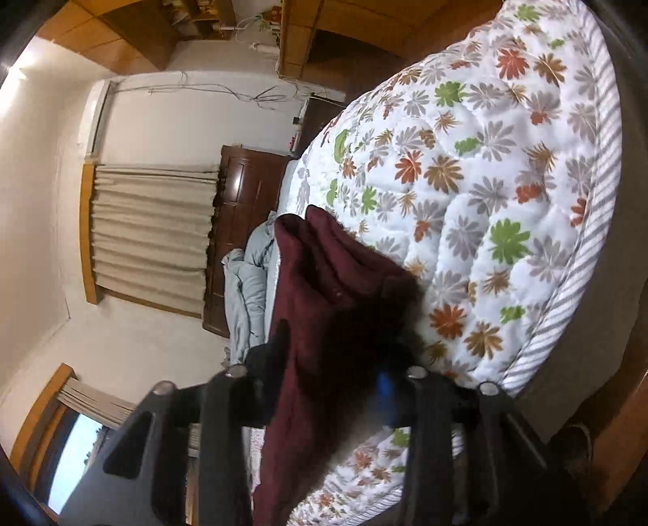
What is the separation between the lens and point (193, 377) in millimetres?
2297

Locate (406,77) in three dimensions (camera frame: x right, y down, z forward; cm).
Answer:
(4.3, -10.0, 9.9)

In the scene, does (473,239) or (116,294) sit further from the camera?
(116,294)

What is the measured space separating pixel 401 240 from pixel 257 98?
2.291 metres

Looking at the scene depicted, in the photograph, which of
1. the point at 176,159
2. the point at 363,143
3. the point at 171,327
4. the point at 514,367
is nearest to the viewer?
the point at 514,367

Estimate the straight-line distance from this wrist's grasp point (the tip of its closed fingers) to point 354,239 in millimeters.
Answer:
53

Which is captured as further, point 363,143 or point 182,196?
point 182,196

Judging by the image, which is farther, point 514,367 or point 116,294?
point 116,294

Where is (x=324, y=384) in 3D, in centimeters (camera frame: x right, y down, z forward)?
(-0.1, 5.1, 9.8)

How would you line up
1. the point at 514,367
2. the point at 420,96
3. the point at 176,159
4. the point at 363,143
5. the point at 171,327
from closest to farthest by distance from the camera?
the point at 514,367, the point at 420,96, the point at 363,143, the point at 176,159, the point at 171,327

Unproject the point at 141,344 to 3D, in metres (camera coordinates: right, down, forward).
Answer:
(-2.072, 0.888, 2.116)

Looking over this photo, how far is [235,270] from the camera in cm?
170.2

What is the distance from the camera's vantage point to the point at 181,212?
1.880 m

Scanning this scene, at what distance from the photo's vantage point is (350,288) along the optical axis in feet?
0.342

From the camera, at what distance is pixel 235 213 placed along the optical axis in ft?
6.506

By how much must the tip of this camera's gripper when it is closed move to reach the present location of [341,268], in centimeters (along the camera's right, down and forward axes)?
(0.6, -3.6, -1.2)

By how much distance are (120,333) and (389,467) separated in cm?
313.9

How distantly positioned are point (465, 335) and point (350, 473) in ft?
0.444

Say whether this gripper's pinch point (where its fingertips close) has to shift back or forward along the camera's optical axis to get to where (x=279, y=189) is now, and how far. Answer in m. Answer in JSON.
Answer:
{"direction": "forward", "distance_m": 1.784}

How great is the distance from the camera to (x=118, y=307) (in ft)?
6.631

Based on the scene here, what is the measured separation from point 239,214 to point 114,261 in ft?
4.861

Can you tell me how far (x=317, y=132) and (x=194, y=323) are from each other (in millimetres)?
2144

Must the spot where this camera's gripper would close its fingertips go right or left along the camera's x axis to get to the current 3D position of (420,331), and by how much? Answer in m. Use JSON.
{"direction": "right", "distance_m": 0.039}

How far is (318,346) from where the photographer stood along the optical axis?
0.310 feet

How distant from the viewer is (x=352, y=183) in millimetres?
148

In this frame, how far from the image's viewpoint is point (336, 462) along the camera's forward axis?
5.53 inches

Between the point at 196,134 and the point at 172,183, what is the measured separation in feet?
1.600
